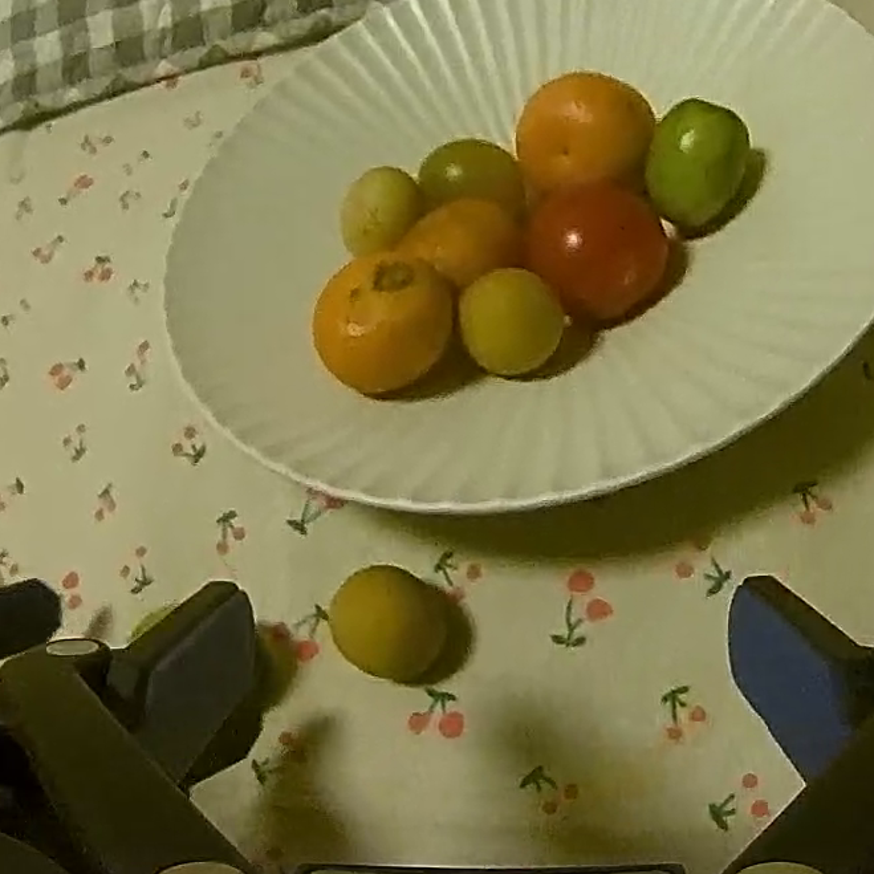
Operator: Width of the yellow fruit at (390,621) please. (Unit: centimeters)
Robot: Around 2.8 cm
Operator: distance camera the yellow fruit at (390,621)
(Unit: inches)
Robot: Around 8.4 in
